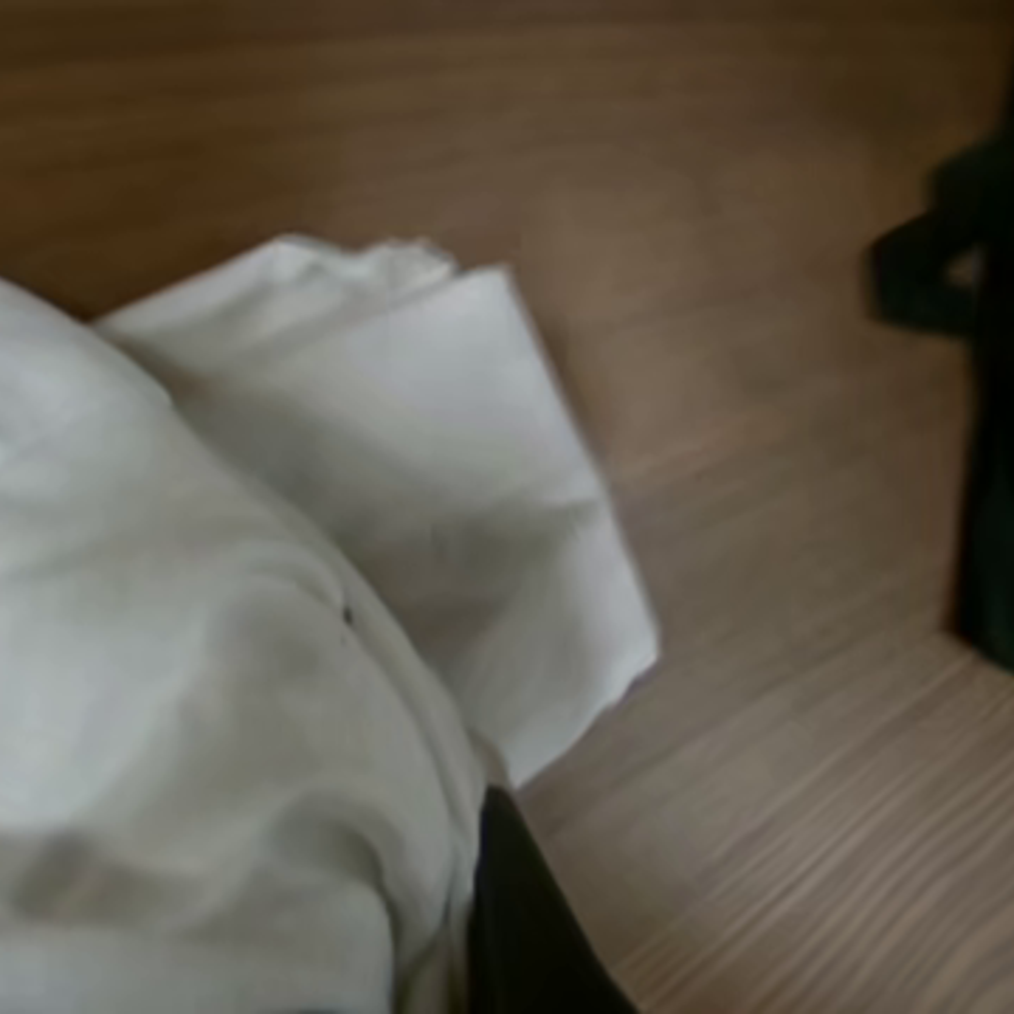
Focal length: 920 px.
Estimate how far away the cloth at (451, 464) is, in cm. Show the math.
Physical size ≈ 15.6 cm
Edge pixels: (257, 251), (640, 671)
Size in the image = √((640 - 257)² + (671 - 251)²) = 568 px
Distance = focal length · physical size / size in the image = 920 · 15.6 / 568 = 25.3 cm
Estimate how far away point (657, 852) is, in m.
0.284
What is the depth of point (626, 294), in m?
0.294
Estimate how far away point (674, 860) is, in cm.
28.6
